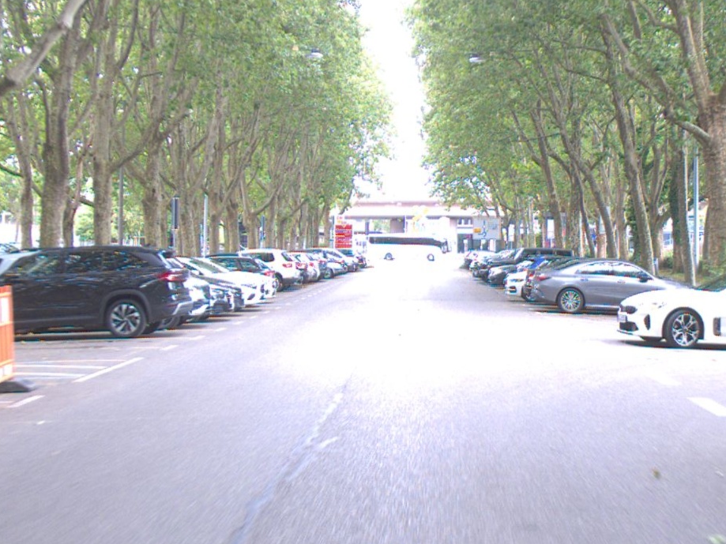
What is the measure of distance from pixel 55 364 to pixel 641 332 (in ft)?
32.0

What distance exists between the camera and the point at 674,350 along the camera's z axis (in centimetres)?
2110

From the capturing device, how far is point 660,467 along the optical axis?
362 inches

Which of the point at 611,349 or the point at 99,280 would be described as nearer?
the point at 611,349

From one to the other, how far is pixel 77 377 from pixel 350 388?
4.15 m

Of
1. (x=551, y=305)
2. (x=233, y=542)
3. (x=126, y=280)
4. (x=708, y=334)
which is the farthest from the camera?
(x=551, y=305)

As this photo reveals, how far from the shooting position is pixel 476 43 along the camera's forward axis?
46.3m

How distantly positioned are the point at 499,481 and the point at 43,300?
16.6 meters

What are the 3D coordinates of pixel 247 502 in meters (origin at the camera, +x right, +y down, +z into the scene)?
(-0.69, 1.34, 7.87)

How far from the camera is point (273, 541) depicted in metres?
6.98

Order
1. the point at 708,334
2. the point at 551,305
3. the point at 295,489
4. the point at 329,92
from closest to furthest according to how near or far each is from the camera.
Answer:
the point at 295,489, the point at 708,334, the point at 551,305, the point at 329,92

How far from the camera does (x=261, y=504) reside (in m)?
7.82

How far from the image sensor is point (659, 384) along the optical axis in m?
15.1

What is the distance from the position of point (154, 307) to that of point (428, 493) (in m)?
16.0

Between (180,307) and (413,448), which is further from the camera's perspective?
(180,307)

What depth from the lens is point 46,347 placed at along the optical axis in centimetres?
2310

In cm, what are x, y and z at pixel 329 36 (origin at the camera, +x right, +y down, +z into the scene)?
(-156, -1076, 6129)

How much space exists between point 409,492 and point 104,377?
29.6 ft

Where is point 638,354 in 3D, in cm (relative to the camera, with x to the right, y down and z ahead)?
(433, 124, 1982)

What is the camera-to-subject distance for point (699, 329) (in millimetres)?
21609

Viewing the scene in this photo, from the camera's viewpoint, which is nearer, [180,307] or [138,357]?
[138,357]

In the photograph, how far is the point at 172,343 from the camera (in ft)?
74.7

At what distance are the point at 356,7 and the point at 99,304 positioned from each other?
41.9 meters
